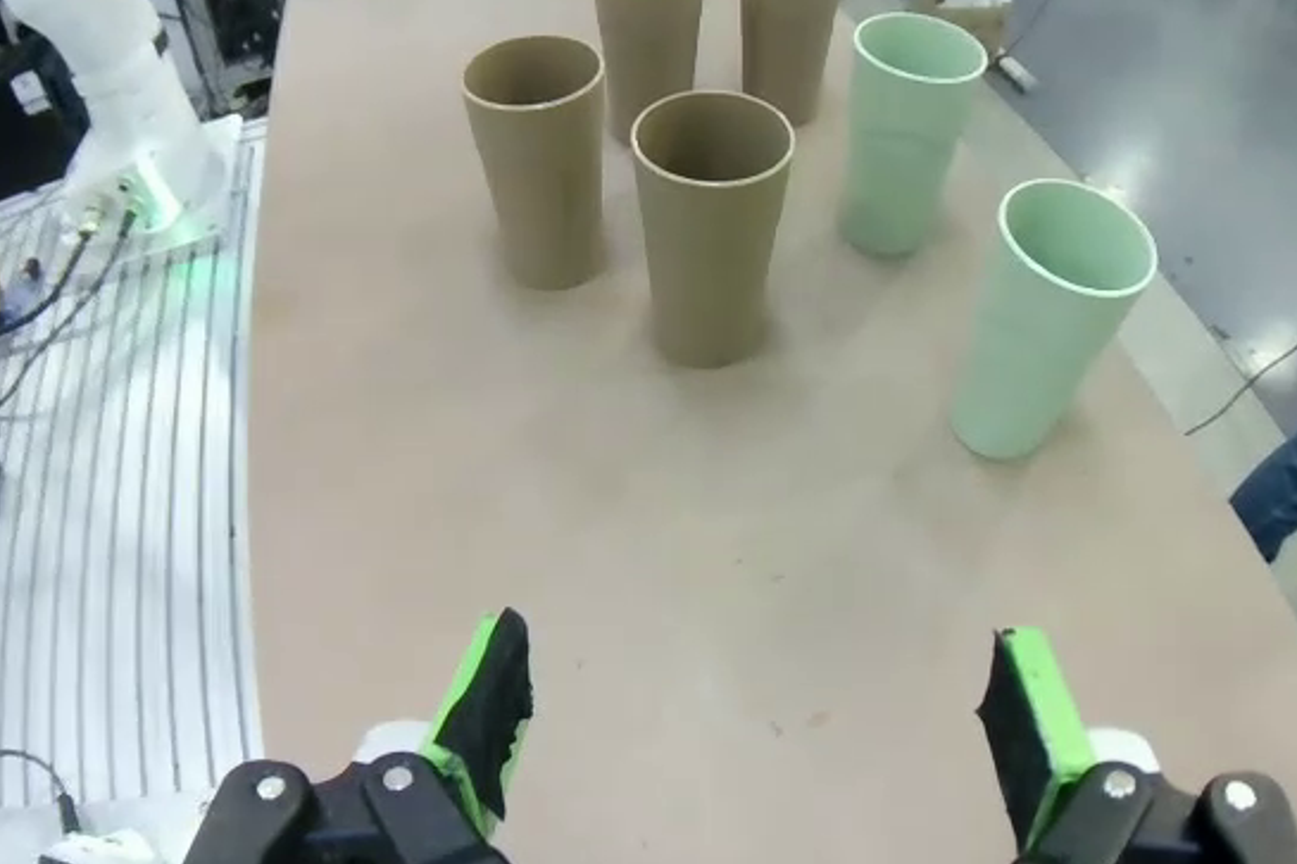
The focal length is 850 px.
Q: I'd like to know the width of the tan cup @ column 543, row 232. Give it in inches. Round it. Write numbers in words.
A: three inches
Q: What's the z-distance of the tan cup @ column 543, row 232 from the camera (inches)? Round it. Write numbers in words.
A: twenty-one inches
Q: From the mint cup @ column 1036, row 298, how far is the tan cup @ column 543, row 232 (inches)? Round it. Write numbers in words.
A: twelve inches
